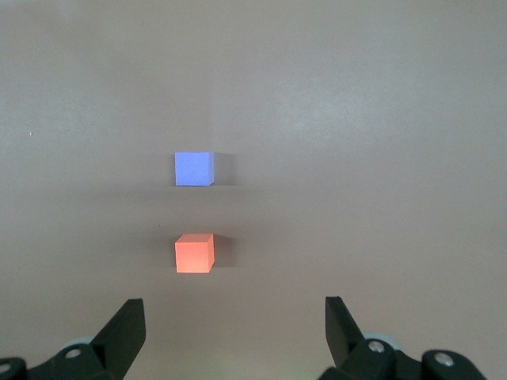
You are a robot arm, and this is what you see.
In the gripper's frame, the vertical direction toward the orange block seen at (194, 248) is down.
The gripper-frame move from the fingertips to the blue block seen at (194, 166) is 9.4cm left, 5.9cm up and 39.4cm forward.
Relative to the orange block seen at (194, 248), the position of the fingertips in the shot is lower.
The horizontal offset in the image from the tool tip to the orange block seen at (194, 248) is 10.0cm left.
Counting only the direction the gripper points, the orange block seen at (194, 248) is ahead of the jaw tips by 40.3cm.
